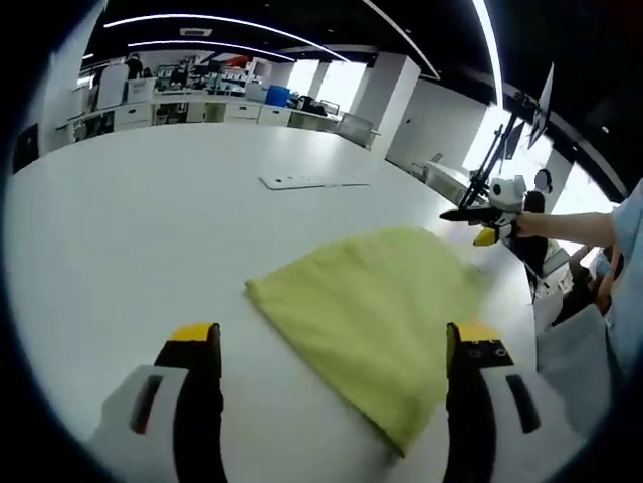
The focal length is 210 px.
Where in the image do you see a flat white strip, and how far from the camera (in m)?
[302,181], 0.419 m

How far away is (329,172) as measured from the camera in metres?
0.517

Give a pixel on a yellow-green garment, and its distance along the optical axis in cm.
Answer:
(374,303), 21.1 cm

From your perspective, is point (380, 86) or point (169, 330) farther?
point (380, 86)

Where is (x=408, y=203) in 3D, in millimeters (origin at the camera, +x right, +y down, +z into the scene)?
(205, -86, 537)

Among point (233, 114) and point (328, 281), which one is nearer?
point (328, 281)

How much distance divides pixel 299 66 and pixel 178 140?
7377 millimetres

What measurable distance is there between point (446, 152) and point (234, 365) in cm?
514.3

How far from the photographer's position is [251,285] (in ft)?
0.591

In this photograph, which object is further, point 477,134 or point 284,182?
point 477,134

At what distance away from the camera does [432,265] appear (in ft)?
1.035

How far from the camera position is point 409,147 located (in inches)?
180.40

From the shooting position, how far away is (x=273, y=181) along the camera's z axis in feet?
1.234

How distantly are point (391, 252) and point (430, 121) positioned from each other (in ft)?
16.862

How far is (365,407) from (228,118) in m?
2.283

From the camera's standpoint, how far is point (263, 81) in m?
4.002

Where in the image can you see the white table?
[132,231]

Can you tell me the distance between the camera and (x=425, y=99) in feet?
12.987

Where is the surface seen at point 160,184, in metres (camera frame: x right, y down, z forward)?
(-0.280, -0.084, 0.254)

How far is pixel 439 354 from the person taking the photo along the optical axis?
0.589 feet
